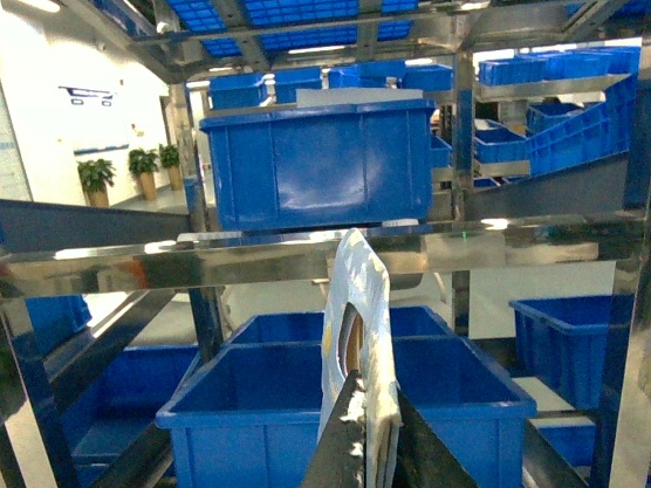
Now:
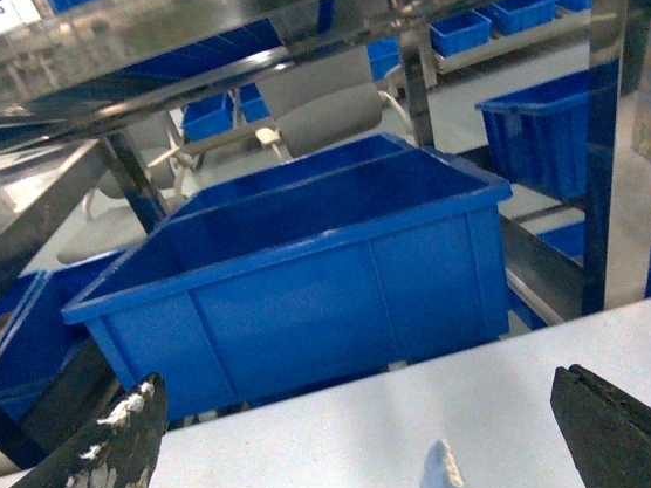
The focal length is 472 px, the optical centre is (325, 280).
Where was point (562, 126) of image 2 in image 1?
[583, 347]
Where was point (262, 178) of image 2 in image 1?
[314, 320]
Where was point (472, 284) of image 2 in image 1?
[493, 478]
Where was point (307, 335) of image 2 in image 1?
out of view
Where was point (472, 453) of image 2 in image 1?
out of view
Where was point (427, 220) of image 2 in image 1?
[467, 418]
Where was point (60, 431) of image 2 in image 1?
out of view
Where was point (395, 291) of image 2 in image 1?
hidden
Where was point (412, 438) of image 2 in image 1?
out of view
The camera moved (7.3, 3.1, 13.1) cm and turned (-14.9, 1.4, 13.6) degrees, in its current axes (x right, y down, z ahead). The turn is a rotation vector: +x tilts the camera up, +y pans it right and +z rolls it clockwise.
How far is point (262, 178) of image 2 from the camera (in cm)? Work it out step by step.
Match in image 1: (314, 320)
Lens distortion: small
With the camera's turn undone = (314, 320) rotated by (14.9, -1.4, -13.6) degrees = (297, 200)
Shift in x = 297 - 262 = 35 px
Pixels from centre = 297 - 325 = -28 px
Depth = (focal length * move right - pixels from centre * move ahead) / shift = (472 * 7.3 - (-28) * 13.1) / 35 = (3445.6 - (-366.8)) / 35 = 3812.4 / 35 = 108.9 cm
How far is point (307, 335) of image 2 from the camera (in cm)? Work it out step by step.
Match in image 1: out of view, so can't triangulate
Depth by eye: about 50.0 cm
